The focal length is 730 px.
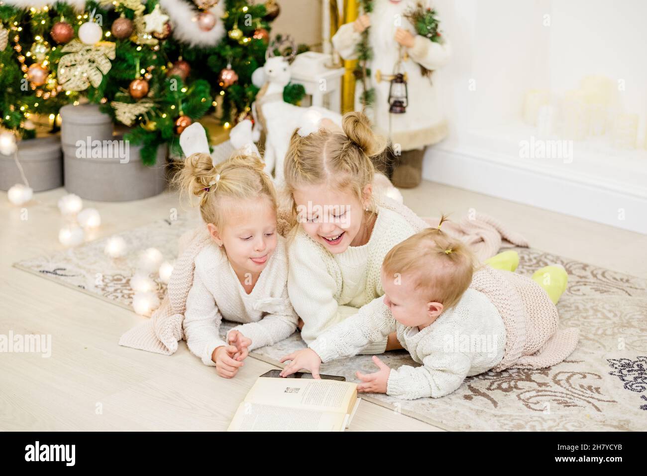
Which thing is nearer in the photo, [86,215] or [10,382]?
[10,382]

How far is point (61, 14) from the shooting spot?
8.75 feet

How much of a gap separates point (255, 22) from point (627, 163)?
5.10 feet

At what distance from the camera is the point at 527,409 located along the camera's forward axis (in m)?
1.63

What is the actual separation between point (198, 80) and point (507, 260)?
1.36 metres

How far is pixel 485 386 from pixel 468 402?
9cm

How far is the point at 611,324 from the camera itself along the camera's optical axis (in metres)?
2.01

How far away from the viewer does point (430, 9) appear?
283 centimetres

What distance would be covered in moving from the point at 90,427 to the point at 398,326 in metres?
0.73

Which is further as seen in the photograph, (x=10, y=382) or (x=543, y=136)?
(x=543, y=136)

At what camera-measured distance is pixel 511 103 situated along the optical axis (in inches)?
127

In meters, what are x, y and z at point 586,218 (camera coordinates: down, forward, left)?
(-0.07, 2.80, -1.00)

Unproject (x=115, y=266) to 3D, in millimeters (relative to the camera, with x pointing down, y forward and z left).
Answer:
(91, 2336, 663)

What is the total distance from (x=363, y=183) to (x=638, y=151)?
5.30ft

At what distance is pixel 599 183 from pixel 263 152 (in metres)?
1.31

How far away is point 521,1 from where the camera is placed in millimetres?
3053

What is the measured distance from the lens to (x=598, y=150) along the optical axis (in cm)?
291

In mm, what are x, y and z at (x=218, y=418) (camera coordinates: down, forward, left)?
(395, 1604, 229)

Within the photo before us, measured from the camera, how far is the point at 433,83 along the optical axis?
9.77 ft

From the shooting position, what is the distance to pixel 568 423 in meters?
1.57
